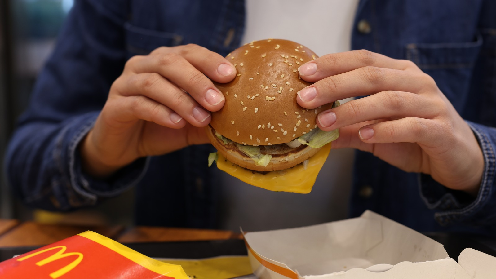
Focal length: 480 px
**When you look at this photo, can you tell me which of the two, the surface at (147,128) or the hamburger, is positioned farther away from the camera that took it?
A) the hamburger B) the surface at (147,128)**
B

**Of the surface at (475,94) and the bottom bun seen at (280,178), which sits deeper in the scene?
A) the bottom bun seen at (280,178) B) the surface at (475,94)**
B

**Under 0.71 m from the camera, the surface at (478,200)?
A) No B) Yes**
B

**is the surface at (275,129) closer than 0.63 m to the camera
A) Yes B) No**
A

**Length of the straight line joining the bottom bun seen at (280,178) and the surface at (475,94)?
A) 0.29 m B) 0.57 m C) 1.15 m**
A

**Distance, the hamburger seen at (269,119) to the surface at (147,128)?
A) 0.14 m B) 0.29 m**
A

